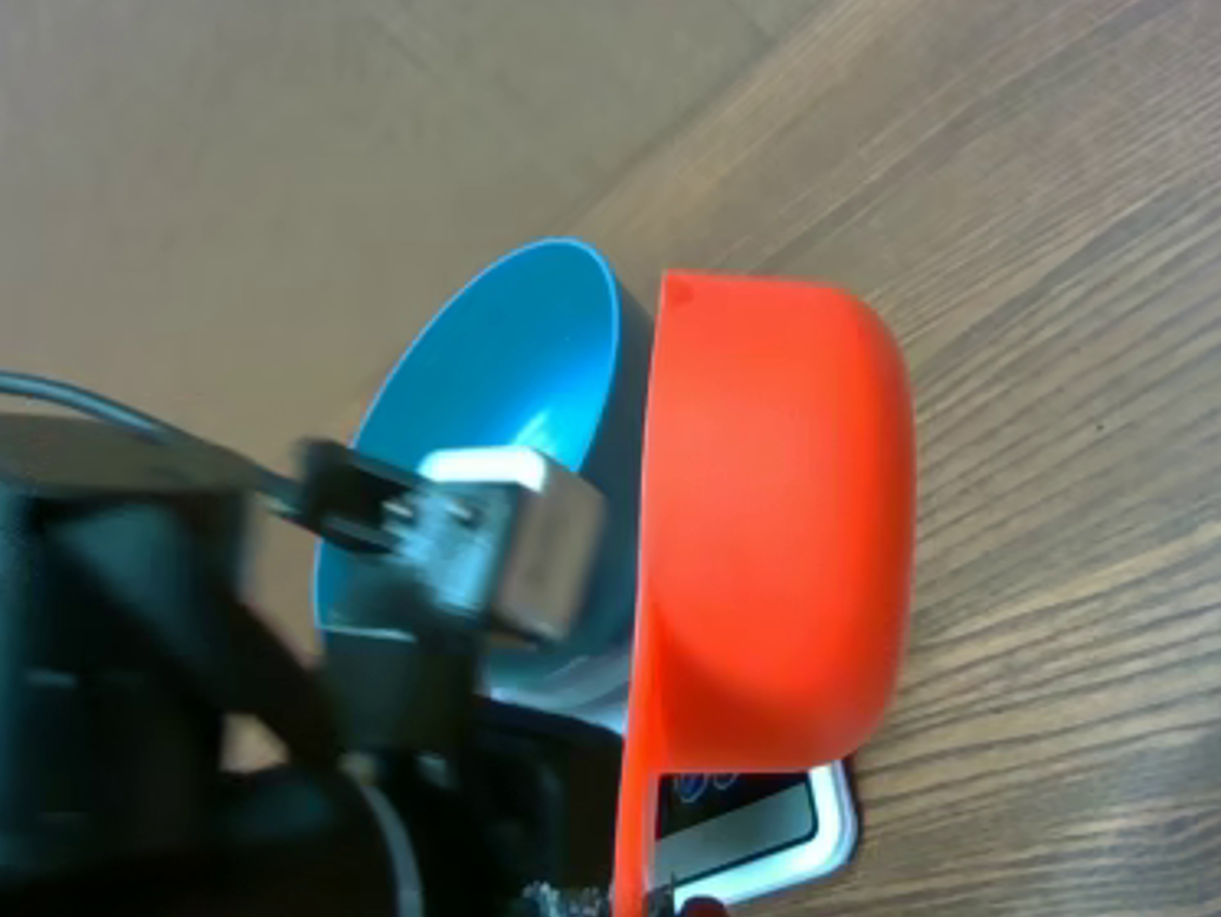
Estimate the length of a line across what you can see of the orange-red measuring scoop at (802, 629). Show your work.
Physical size ≈ 2.5 cm
Edges: (638, 619), (900, 636)
Size in the image = √((900 − 638)² + (636 − 619)²) = 263 px
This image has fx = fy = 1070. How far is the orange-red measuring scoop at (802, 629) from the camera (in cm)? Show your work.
Distance from the camera = focal length × physical size / size in the image = 1070 × 2.5 / 263 = 10.2 cm
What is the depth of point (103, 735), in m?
0.151
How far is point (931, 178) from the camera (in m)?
0.418
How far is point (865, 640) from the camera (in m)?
0.097
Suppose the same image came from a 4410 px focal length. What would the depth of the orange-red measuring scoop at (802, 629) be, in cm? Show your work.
Distance from the camera = focal length × physical size / size in the image = 4410 × 2.5 / 263 = 41.9 cm
